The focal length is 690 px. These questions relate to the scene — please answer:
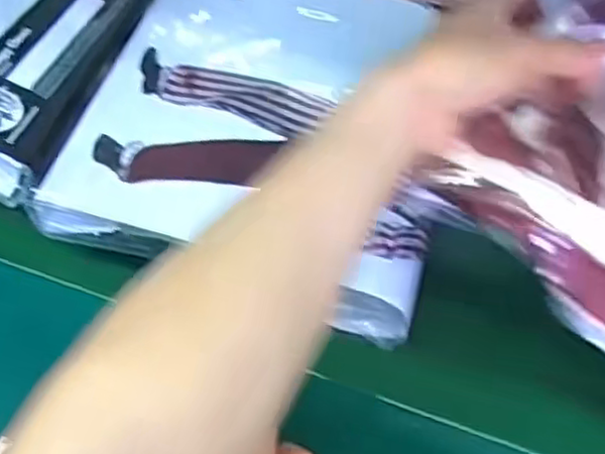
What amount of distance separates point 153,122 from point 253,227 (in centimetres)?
26.6

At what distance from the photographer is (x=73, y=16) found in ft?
1.952

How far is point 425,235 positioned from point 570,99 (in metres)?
0.153

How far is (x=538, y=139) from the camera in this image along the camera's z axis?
366 millimetres

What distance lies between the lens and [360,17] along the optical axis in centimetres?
60.0

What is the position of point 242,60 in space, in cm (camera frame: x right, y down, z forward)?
(-4.9, -13.7, 56.4)

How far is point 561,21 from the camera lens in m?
0.404

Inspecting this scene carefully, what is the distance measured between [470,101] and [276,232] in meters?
0.148

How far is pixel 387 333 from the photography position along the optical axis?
47.4 centimetres

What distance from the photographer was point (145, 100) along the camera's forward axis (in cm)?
53.6

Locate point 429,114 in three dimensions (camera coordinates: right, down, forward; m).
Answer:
(0.067, -0.060, 0.370)

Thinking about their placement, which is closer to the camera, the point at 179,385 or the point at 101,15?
the point at 179,385

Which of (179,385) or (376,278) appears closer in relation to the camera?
(179,385)

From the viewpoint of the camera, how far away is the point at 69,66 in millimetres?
566

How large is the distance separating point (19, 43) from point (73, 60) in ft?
0.143

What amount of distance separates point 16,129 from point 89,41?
0.384 feet

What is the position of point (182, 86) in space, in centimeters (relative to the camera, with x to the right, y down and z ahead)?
(-9.6, -11.2, 54.7)

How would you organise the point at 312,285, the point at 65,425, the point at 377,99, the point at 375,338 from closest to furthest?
the point at 65,425, the point at 312,285, the point at 377,99, the point at 375,338

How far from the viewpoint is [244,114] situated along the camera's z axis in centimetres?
53.7

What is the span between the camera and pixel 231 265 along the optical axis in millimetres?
280

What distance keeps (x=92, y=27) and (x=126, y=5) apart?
0.165 feet

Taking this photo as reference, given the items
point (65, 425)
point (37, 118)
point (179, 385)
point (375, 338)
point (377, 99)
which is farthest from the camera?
point (37, 118)
